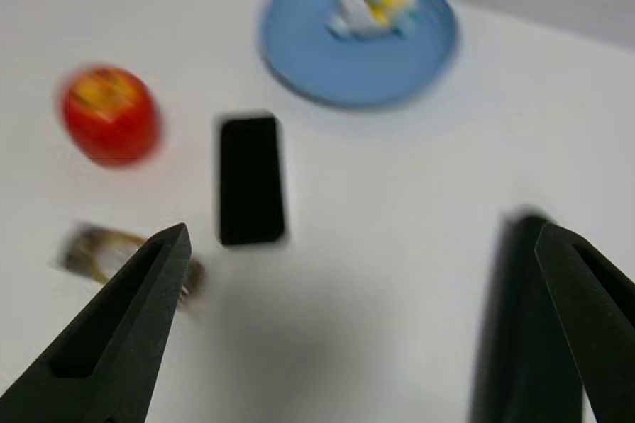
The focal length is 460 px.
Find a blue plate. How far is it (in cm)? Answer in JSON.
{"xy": [355, 73], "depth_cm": 44.7}
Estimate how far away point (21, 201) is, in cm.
38.9
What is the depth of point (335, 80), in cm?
44.2
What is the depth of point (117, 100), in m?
0.359
